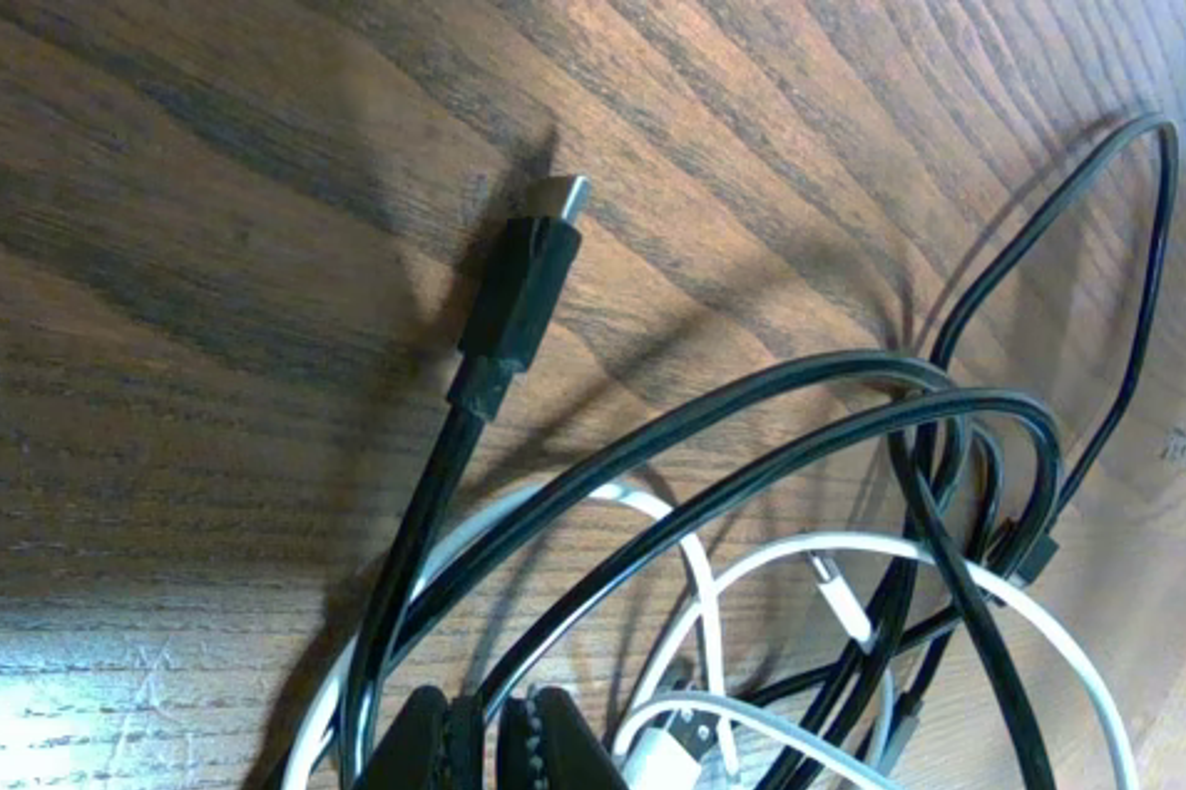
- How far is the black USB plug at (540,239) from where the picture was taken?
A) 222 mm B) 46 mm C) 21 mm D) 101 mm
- D) 101 mm
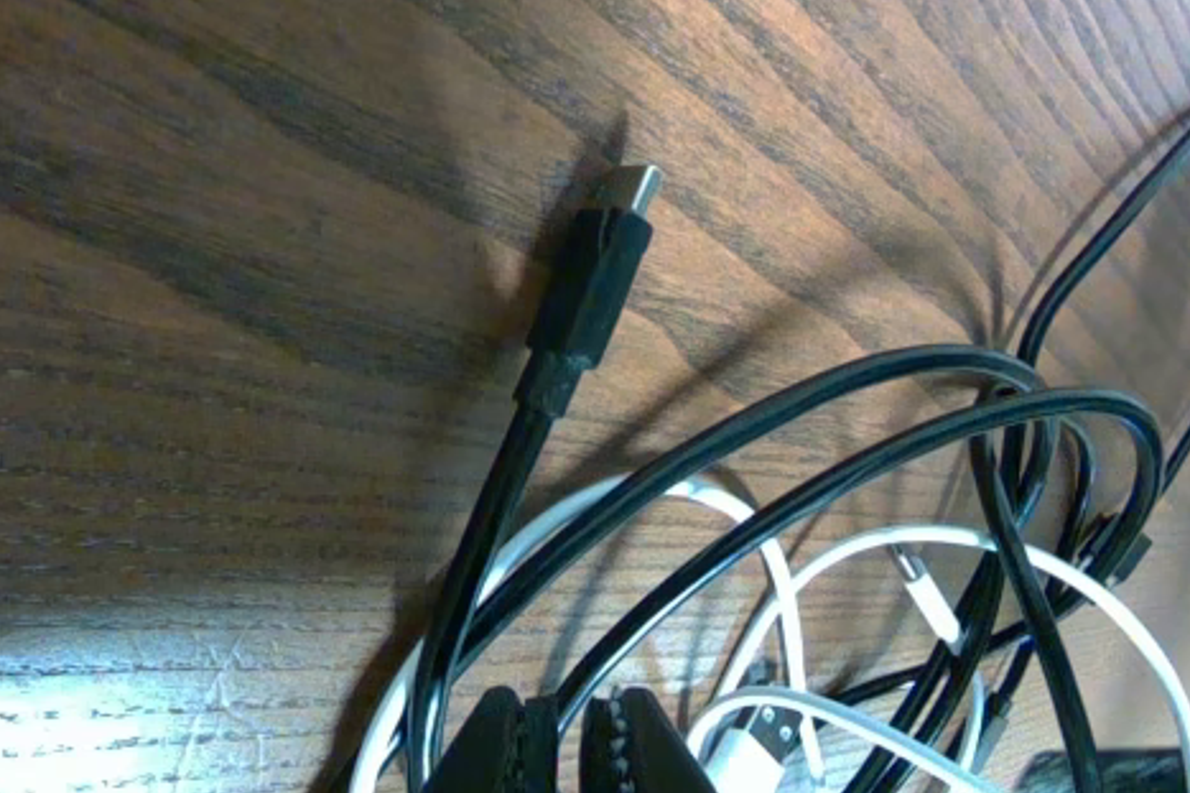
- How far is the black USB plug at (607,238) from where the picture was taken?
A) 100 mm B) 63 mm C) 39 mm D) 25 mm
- A) 100 mm
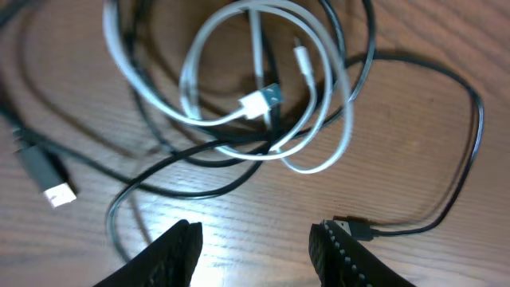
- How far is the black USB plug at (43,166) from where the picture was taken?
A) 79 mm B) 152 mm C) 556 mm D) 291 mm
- B) 152 mm
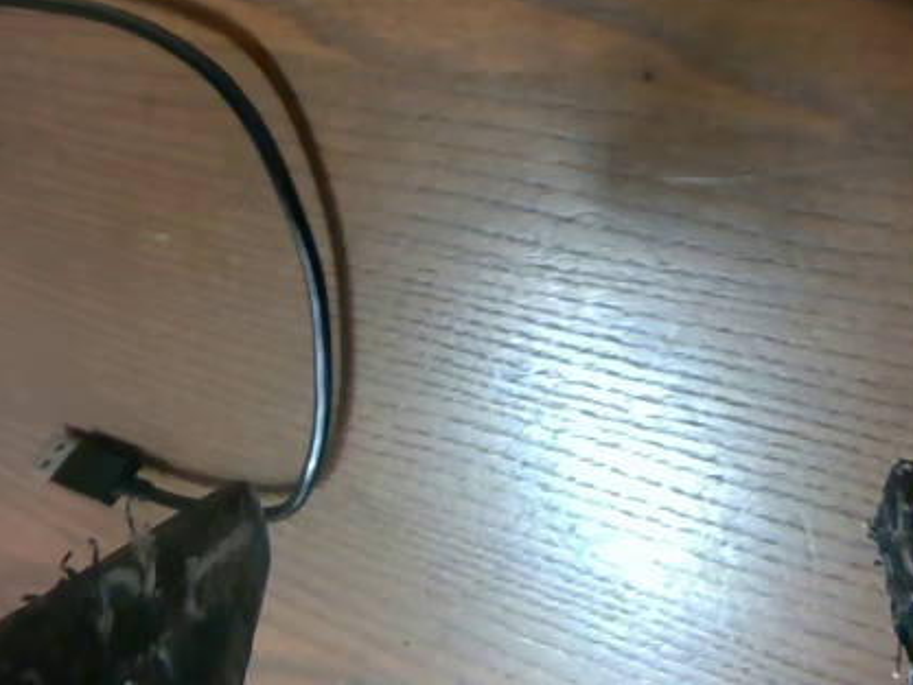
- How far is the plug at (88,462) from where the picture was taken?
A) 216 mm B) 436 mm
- A) 216 mm
